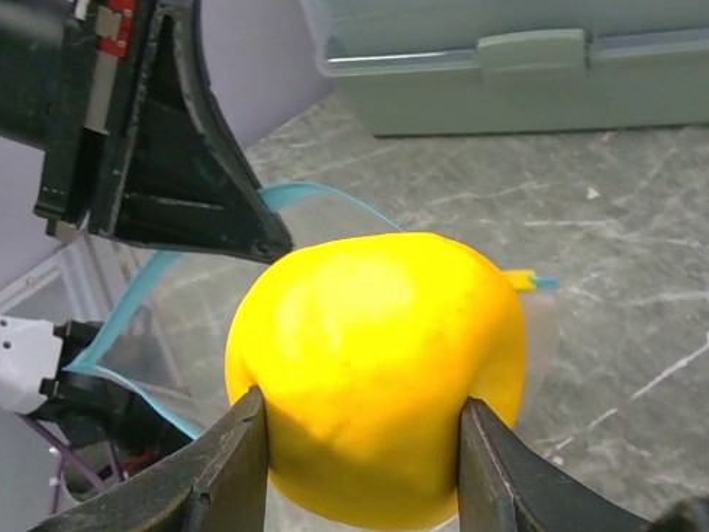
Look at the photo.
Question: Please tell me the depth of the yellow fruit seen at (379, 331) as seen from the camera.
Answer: 13.2 cm

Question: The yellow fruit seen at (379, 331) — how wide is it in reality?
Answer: 7.2 cm

